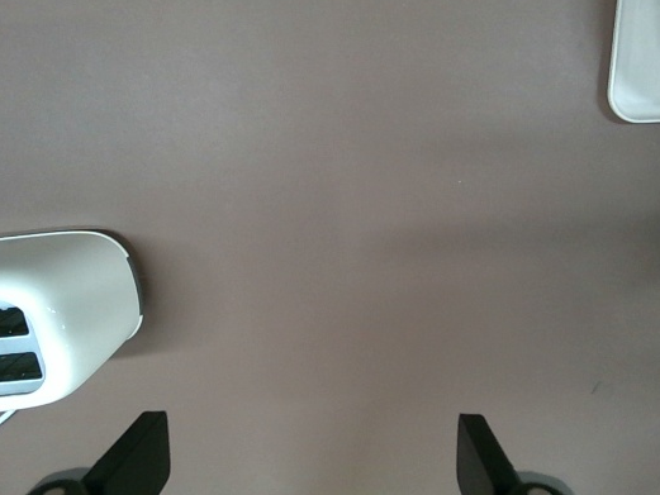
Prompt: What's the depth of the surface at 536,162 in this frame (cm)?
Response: 53 cm, roughly.

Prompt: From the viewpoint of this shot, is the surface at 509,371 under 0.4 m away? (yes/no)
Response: no

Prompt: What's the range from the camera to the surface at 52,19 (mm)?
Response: It's 502 mm away.

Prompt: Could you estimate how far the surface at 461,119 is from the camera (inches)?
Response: The camera is 20 in from the surface at 461,119.

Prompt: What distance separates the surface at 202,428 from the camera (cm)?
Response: It's roughly 62 cm from the lens.

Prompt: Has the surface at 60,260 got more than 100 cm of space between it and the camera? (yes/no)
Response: no

